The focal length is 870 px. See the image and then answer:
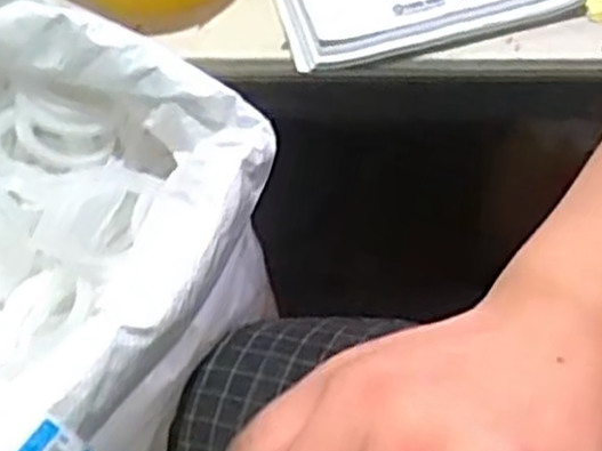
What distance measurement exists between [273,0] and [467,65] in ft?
0.492

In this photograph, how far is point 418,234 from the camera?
1147 mm

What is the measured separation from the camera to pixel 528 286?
0.280 m

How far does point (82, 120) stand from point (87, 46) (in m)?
0.058

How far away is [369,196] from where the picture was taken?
1.121m

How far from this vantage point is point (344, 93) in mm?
630

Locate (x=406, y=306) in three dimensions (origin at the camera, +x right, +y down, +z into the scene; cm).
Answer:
(14.6, 11.0, 119.8)

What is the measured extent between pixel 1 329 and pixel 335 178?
60.8cm

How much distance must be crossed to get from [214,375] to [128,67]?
19.1 cm

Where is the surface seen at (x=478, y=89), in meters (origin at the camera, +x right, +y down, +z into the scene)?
(0.128, -0.098, 0.612)

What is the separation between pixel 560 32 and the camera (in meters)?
0.597

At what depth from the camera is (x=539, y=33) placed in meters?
0.596

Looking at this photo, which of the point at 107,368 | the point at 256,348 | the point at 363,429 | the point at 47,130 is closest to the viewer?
the point at 363,429

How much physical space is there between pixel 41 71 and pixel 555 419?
42.8cm

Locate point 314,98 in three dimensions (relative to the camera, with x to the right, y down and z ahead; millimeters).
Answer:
(11, -94, 643)

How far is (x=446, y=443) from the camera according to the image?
220 millimetres

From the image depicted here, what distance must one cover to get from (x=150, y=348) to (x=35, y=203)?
0.165m

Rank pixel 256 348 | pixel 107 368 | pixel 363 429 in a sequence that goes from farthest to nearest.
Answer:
pixel 256 348, pixel 107 368, pixel 363 429

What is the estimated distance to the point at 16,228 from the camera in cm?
56.5

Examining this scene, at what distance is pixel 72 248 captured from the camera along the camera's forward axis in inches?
21.50

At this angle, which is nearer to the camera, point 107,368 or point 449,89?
point 107,368

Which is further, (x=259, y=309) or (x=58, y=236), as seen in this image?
(x=259, y=309)
